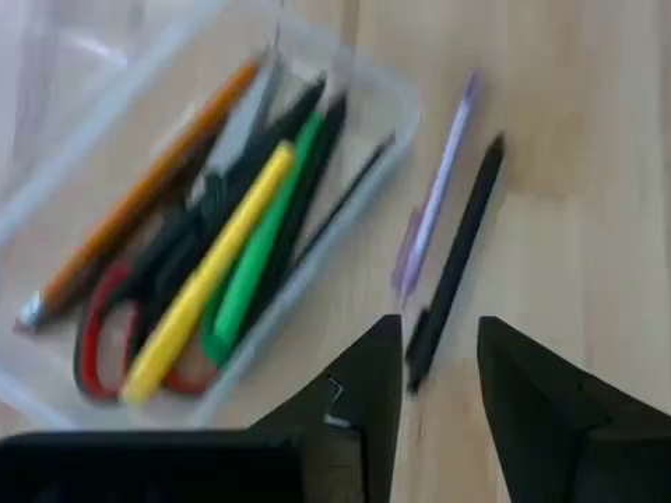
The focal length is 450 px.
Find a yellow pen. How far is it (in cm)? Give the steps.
Pixel: (214, 273)
Edges: (130, 402), (291, 144)
Size in pixels = √((291 − 130)² + (402 − 144)²) = 304 px
Actual size ≈ 14.8 cm
Depth = focal length × actual size ÷ size in pixels = 450 × 14.8 ÷ 304 = 21.9 cm
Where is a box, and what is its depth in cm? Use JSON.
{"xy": [32, 239], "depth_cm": 23.8}
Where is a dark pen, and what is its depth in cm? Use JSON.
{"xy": [459, 252], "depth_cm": 24.2}
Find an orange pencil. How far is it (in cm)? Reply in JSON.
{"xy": [144, 182], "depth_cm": 24.1}
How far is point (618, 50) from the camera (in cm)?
27.2
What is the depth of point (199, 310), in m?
0.219
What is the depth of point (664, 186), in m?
0.257
